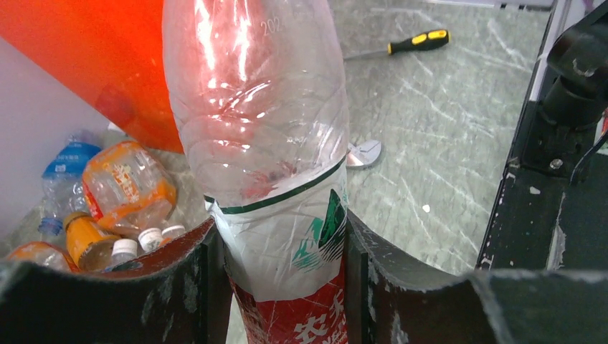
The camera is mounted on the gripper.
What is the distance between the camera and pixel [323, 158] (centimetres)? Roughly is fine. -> ~9 centimetres.
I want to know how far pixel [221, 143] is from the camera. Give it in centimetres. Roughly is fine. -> ~8 centimetres.
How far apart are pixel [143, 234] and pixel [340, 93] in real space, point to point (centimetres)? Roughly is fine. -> ~42 centimetres.
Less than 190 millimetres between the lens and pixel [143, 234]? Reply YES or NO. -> NO.
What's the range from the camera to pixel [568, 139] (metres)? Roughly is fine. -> ~0.39 metres.
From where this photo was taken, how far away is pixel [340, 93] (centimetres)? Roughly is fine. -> ~9 centimetres.
